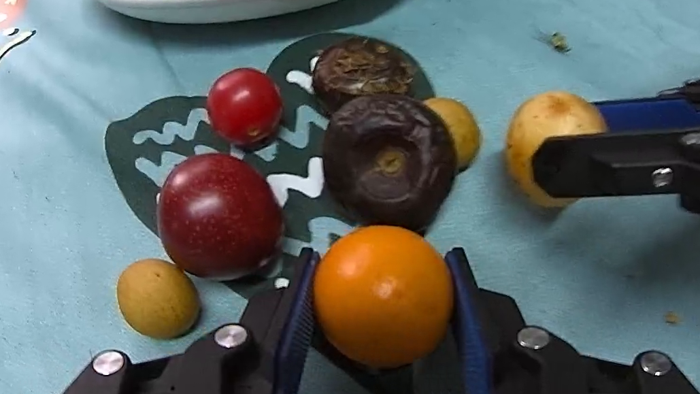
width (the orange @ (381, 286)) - 3.5 cm
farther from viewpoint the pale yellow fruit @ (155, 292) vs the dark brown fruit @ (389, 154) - the dark brown fruit
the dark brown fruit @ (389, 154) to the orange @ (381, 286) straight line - 4.9 cm
